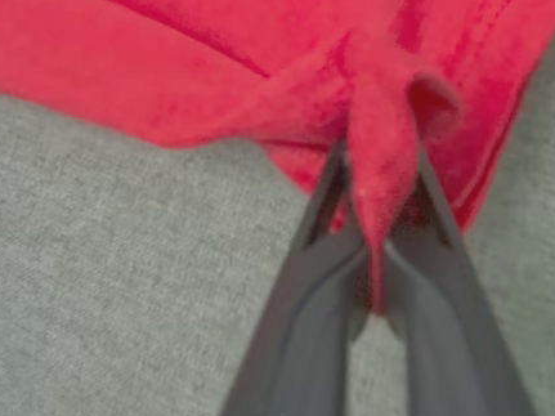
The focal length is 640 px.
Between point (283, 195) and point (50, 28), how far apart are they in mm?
73

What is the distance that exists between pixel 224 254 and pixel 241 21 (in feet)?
0.178

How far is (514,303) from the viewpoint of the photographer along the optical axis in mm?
123

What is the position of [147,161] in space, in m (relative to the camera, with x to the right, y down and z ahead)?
(-0.031, -0.012, 0.155)

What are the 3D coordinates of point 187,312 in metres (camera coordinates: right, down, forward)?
(-0.020, 0.023, 0.150)

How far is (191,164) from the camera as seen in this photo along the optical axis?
0.150 metres

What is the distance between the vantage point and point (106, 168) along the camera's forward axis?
6.25 inches

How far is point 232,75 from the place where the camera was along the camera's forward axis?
0.474ft

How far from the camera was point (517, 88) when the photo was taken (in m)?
0.123

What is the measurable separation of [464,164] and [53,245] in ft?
0.335

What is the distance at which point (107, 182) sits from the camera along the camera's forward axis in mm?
158

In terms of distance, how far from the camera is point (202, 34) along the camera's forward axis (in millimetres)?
151

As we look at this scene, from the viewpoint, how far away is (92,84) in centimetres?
15.6

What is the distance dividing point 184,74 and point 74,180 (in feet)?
0.130

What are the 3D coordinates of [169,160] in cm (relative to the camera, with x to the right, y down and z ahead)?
(-2.5, -1.2, 15.3)

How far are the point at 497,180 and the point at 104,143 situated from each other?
9.4cm

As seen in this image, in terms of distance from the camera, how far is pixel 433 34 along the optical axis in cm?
12.9
